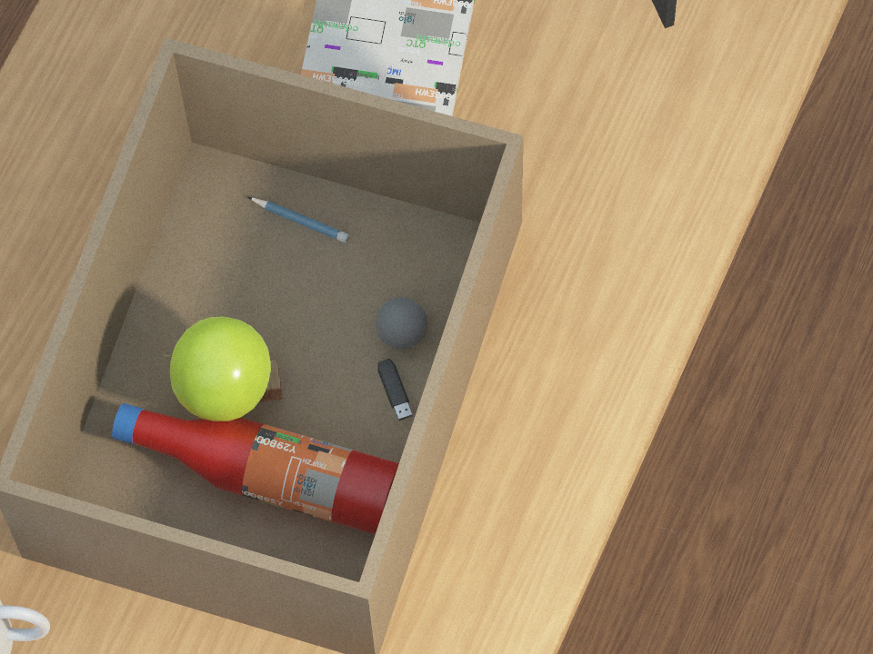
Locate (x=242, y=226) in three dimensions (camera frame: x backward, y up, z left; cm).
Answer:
(-265.8, 8.4, 16.3)

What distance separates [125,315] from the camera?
2.63 meters

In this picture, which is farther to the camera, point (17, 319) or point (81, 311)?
point (17, 319)

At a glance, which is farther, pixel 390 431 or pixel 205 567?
pixel 390 431

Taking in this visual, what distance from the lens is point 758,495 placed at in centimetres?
351.3

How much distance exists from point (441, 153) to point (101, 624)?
1.530 feet

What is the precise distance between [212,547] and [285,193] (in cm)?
40.7

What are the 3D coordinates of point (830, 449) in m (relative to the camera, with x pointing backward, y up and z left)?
(-3.533, -0.136, -0.440)

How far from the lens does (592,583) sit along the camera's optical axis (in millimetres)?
3478

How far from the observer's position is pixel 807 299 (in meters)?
3.60

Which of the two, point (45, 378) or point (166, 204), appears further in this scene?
point (166, 204)

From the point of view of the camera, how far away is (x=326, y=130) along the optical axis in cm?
258.0

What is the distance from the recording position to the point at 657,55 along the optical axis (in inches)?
106.89

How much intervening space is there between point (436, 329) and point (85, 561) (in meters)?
0.35

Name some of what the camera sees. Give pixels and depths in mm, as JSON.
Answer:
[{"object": "USB stick", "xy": [394, 389], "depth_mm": 2592}, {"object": "pen", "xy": [302, 220], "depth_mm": 2650}]

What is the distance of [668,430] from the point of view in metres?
3.54

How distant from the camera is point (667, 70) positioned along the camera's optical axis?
8.890 ft

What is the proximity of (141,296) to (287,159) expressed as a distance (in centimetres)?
16.9
